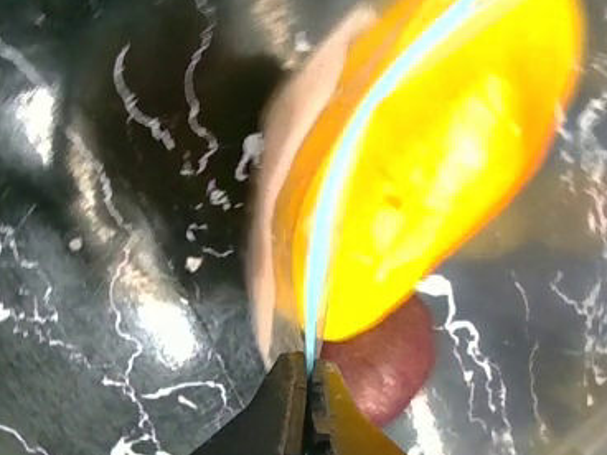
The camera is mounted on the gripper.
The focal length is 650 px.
> nearer the camera? point (589, 79) or point (220, 290)
A) point (220, 290) B) point (589, 79)
A) point (220, 290)
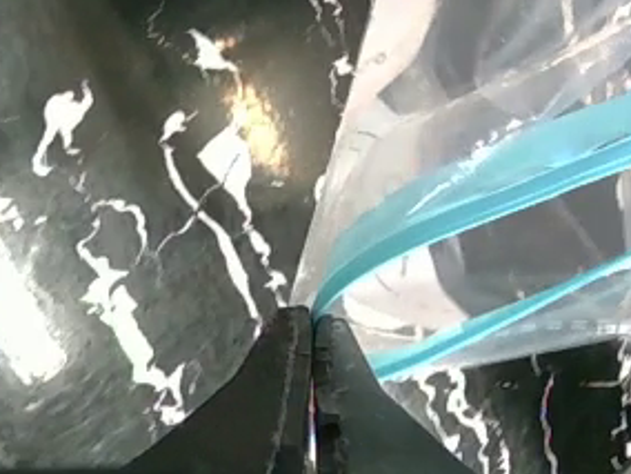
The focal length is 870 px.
> nearer the camera? point (74, 61) or point (452, 437)
A) point (74, 61) B) point (452, 437)
A) point (74, 61)
